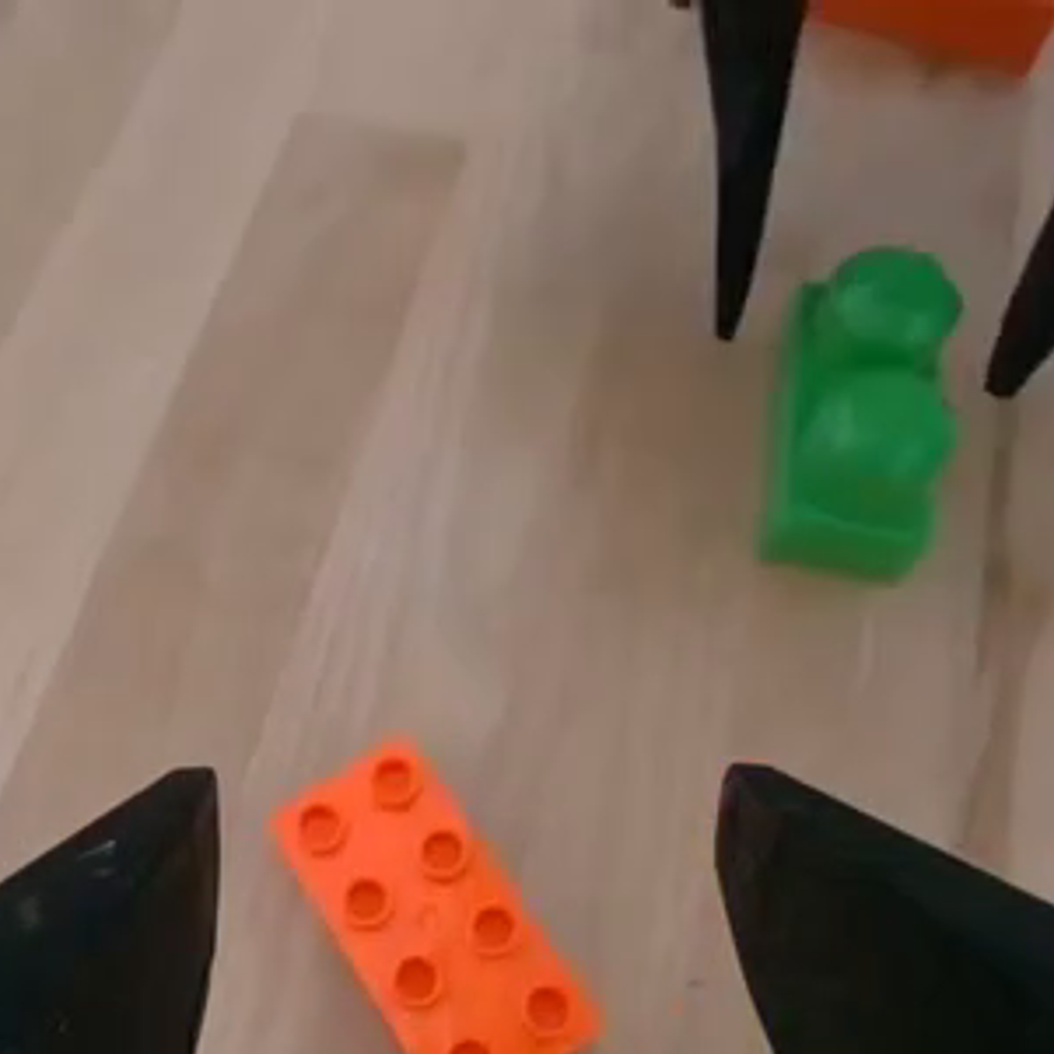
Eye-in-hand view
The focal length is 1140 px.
Operator: Compared with the orange block located at (x=467, y=978), which side edge of the frame is the green block located at (x=863, y=418) closer to, left or right?
Robot: Right.
Operator: If the photo were cut vertically halfway between the orange block located at (x=467, y=978) and the green block located at (x=863, y=418), would the orange block located at (x=467, y=978) be on the left or right piece?
Robot: Left.
